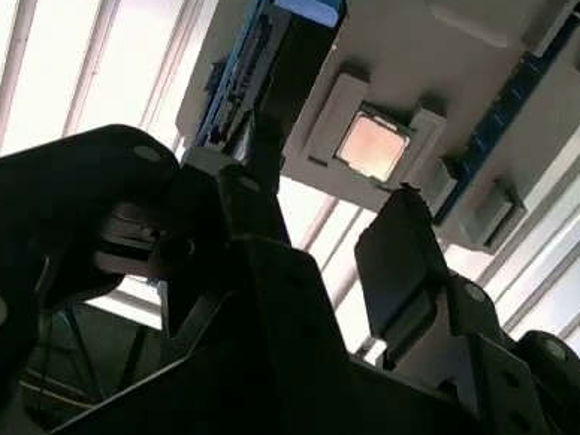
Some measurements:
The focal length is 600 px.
- camera-to-point at <384, 114> distance: 13 inches
- depth at the point at <139, 186>: 4 inches
- the point at <292, 171> distance from viewpoint: 14 inches
